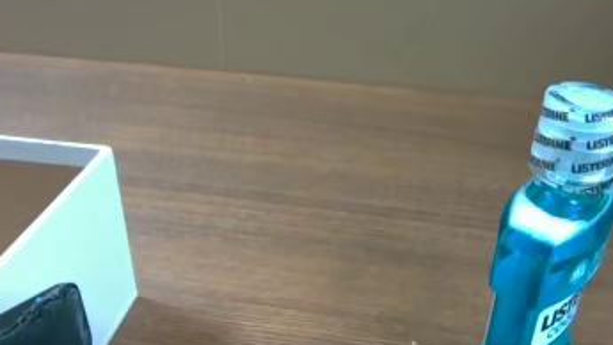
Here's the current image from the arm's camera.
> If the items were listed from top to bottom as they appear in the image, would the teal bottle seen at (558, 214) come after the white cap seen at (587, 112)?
yes
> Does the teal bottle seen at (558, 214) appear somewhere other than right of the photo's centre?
no
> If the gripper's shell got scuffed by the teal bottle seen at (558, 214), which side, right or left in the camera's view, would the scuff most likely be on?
right
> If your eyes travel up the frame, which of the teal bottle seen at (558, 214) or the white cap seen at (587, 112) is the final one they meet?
the white cap
